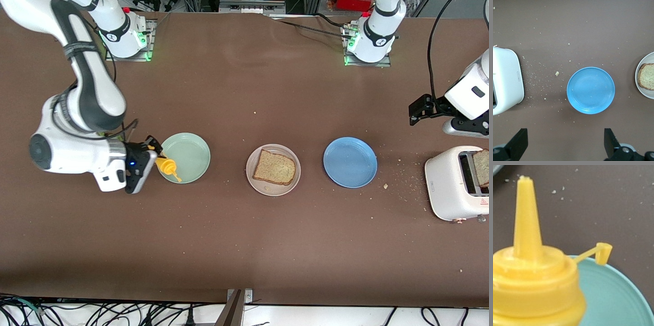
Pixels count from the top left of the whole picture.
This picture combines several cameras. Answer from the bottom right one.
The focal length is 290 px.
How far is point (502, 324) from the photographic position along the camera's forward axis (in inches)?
3.60

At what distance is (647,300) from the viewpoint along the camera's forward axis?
1.045 feet

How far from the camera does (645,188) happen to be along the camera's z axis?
1.085 ft

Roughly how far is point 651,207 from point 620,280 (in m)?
0.09

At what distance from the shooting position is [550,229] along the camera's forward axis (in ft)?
1.22

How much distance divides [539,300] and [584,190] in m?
0.28

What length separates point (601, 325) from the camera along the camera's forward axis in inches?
13.05

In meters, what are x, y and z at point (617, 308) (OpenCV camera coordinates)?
(0.048, 0.070, 0.324)

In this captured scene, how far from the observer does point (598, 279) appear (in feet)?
1.08

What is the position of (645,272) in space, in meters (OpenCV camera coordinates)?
(0.078, 0.030, 0.323)

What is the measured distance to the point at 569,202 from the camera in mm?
365

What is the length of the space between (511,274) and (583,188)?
27.7 centimetres

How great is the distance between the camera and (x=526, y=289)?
91 mm

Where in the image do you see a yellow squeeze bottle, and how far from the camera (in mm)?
[528, 307], 91 mm

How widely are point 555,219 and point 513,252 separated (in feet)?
0.88
